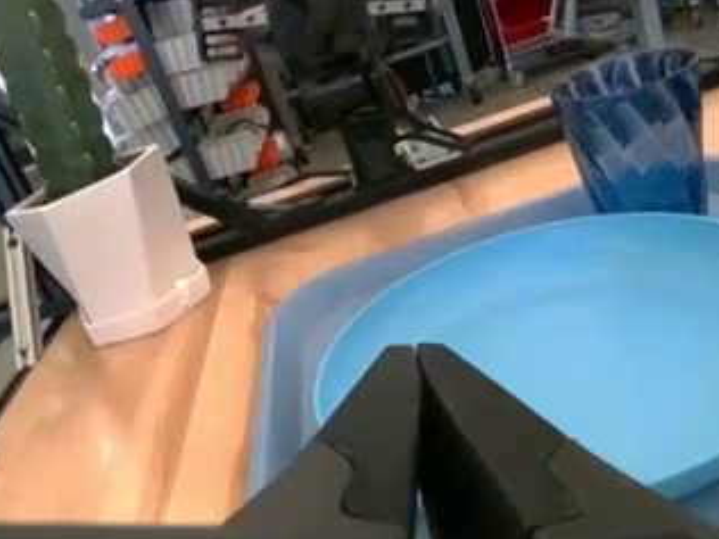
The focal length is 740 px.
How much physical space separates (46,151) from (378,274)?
0.306m

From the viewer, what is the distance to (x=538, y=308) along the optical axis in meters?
0.445

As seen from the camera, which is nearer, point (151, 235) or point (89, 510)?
point (89, 510)

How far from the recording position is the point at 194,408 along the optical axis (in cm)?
49.5

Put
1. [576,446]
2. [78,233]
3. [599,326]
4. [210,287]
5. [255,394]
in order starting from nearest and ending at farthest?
[576,446]
[599,326]
[255,394]
[78,233]
[210,287]

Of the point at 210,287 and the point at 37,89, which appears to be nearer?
the point at 37,89

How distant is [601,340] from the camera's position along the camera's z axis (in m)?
0.396

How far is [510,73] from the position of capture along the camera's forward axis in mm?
4109

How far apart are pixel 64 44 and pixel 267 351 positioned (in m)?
0.328

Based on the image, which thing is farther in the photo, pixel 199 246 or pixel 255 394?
pixel 199 246

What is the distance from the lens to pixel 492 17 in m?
4.003

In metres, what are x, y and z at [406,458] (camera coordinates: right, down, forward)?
(0.004, 0.018, 0.070)

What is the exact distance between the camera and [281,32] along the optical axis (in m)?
0.532

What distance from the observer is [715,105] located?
67.5cm

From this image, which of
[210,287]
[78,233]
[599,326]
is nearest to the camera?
[599,326]

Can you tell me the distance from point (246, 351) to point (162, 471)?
0.128 m

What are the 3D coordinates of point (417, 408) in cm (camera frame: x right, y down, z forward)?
(0.6, 1.5, 8.3)

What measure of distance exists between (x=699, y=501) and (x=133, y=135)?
2.738 meters

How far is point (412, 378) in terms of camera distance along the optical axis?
0.302 feet

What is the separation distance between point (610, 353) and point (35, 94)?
491mm

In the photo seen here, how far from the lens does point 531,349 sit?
16.19 inches

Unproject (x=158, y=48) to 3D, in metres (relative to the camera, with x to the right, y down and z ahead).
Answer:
(-0.736, -0.805, 2.631)

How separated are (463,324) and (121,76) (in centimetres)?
254.3
